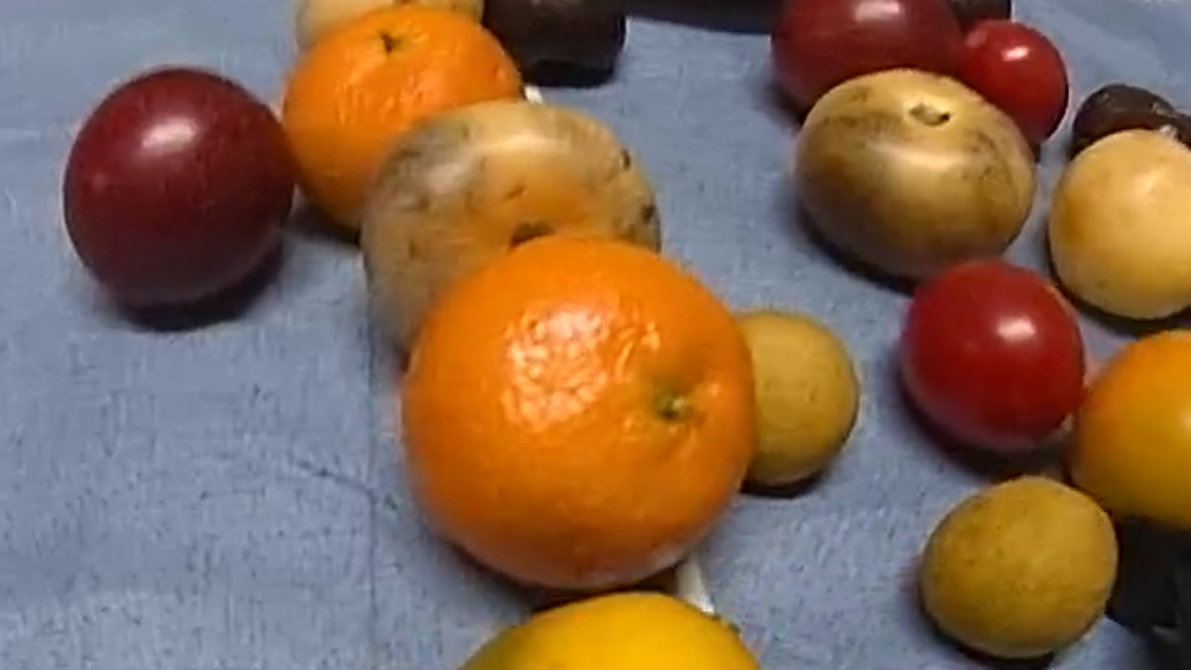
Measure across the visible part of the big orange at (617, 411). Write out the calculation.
Actual size ≈ 4.4 cm
Opposite edges: (401, 427), (755, 401)
Apparent size = sqrt((755 - 401)^2 + (427 - 401)^2) = 355 px
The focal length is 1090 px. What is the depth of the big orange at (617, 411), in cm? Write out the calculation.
Distance from the camera = focal length * actual size / apparent size = 1090 * 4.4 / 355 = 13.5 cm
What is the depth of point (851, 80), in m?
0.216
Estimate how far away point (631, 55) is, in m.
0.242
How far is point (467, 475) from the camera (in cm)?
12.7
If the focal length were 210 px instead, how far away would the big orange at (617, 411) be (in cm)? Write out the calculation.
Distance from the camera = focal length * actual size / apparent size = 210 * 4.4 / 355 = 2.6 cm
